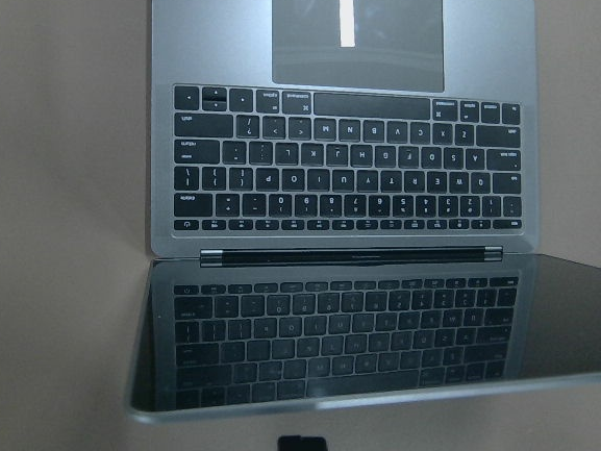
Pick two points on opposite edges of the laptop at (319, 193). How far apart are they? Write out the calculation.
True size ≈ 30.4 cm
Opposite edges: (151, 186), (537, 204)
Size in pixels = √((537 - 151)² + (204 - 186)²) = 386 px
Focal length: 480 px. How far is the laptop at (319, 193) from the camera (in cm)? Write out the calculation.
Distance from the camera = focal length × true size / size in pixels = 480 × 30.4 / 386 = 37.8 cm
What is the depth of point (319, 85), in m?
0.356
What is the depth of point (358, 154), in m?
0.361
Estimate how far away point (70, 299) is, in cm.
32.8
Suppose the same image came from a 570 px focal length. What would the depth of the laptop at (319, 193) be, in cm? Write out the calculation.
Distance from the camera = focal length × true size / size in pixels = 570 × 30.4 / 386 = 44.9 cm
